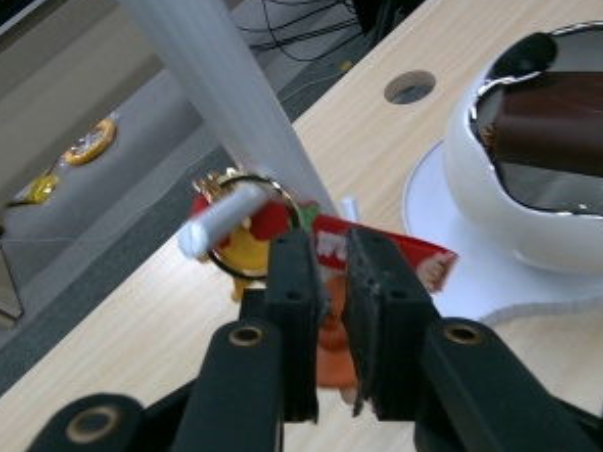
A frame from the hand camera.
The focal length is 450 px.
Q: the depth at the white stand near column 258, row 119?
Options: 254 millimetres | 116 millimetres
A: 116 millimetres
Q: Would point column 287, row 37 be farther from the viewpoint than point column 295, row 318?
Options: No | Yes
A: Yes
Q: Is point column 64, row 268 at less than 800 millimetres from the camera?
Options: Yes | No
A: No
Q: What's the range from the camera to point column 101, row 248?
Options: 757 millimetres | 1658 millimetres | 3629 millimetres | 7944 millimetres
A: 1658 millimetres
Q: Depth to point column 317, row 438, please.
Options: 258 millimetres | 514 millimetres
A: 258 millimetres
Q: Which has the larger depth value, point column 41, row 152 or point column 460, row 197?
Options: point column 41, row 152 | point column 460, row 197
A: point column 41, row 152
